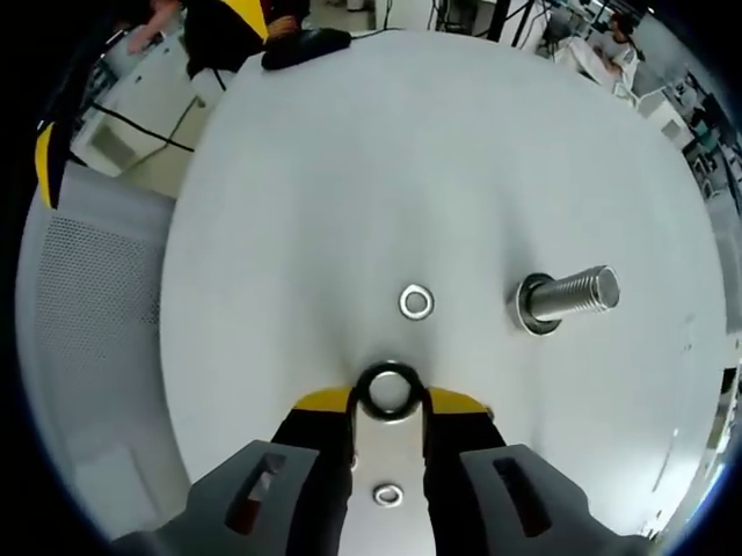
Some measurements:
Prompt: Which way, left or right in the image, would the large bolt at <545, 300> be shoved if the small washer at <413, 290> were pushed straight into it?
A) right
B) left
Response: A)

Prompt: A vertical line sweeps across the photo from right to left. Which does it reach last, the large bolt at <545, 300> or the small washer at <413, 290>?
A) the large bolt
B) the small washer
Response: B)

